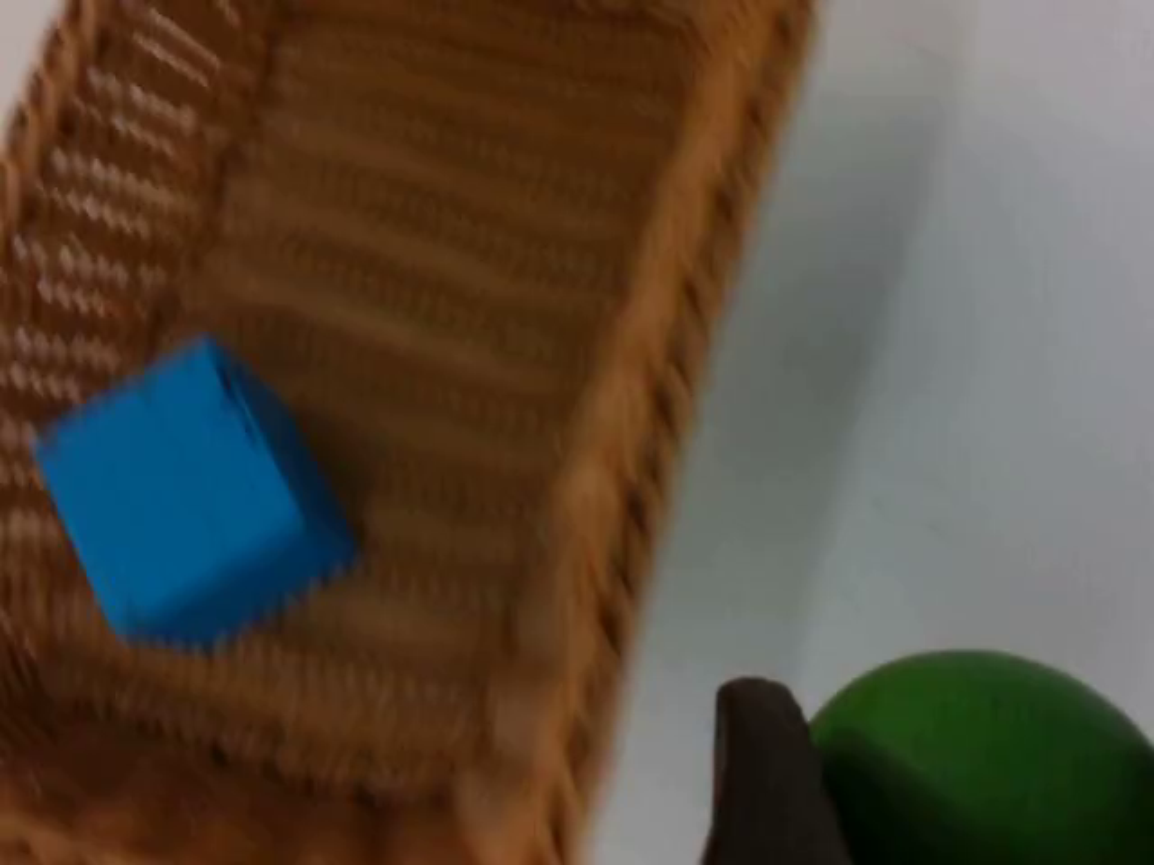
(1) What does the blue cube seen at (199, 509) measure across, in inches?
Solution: 2.4 in.
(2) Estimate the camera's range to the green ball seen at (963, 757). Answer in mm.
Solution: 104 mm.
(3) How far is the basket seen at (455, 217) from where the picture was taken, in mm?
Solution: 325 mm.
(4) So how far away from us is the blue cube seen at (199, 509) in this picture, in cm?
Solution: 25.2 cm.
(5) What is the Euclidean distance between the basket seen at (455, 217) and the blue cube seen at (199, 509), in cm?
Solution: 12.2 cm.
